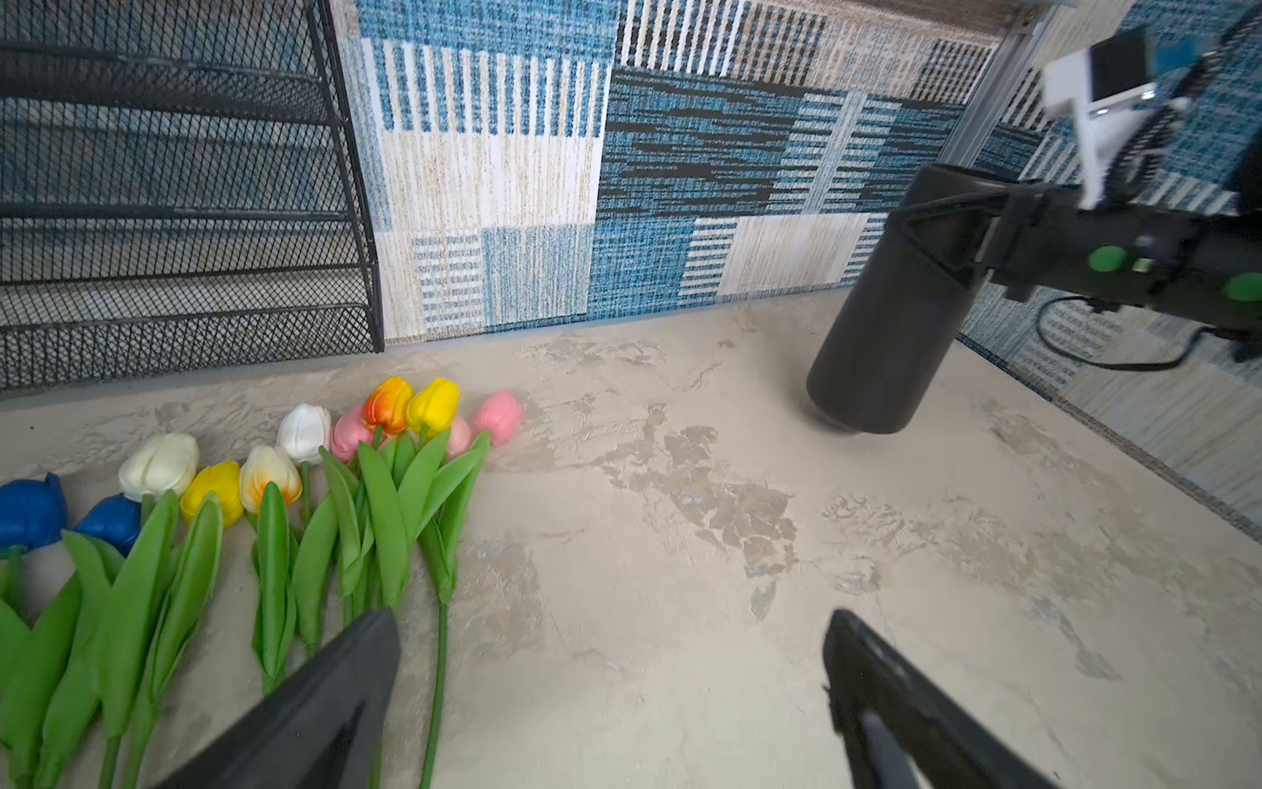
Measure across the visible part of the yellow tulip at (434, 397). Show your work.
Real size ≈ 3.7 cm
Opposite edges: (427, 427), (439, 378)
Size in pixels = √((439 − 427)² + (427 − 378)²) = 50 px
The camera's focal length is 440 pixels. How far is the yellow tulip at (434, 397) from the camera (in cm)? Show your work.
Depth = focal length × real size / size in pixels = 440 × 3.7 / 50 = 32.6 cm
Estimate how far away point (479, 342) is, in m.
0.498
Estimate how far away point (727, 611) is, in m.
0.312
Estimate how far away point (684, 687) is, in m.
0.274
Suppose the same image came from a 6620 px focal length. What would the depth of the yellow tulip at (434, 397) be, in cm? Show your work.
Depth = focal length × real size / size in pixels = 6620 × 3.7 / 50 = 489.9 cm
